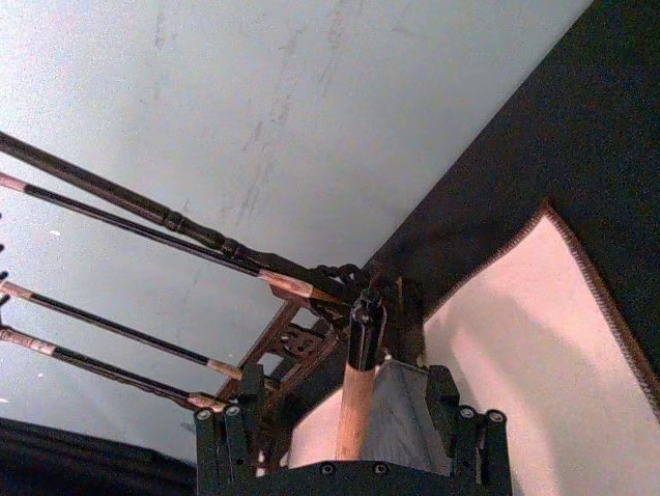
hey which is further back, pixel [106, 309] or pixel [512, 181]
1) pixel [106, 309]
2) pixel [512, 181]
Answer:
1
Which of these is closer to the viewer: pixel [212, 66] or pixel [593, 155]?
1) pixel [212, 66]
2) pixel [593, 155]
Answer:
2
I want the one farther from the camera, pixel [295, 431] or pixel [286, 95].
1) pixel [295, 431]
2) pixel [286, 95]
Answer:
1
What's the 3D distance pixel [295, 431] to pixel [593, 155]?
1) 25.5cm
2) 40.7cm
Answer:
2
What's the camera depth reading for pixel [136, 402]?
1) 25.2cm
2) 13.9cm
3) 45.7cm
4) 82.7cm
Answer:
4
